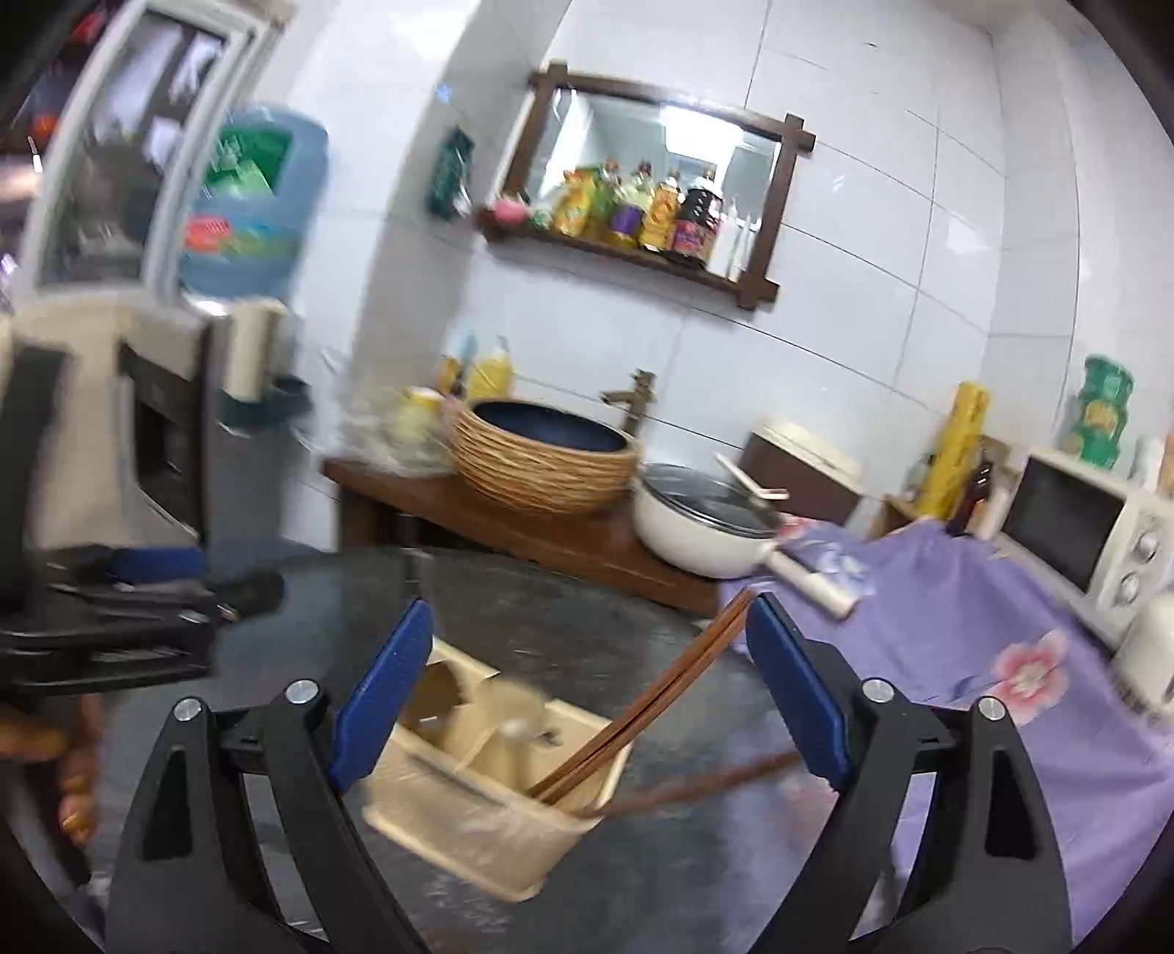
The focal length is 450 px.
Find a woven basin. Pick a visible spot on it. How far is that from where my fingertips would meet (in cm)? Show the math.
Where the fingertips would meet: at (590, 598), depth ≈ 12.9 cm
Woven basin: at (540, 459), depth ≈ 73.4 cm
Ahead = object depth - fingertip depth = 73.4 - 12.9 = 60.5 cm
Right of the fingertips ≈ -7.7 cm
Down from the fingertips ≈ -6.1 cm
Total distance = sqrt(ahead^2 + right^2 + down^2) = sqrt(60.5^2 + (-7.7)^2 + (-6.1)^2) = 61.3 cm
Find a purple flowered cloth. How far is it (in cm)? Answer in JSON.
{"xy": [952, 621], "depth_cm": 59.0}
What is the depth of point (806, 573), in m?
0.656
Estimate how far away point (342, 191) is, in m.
0.689
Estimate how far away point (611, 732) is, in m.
0.203
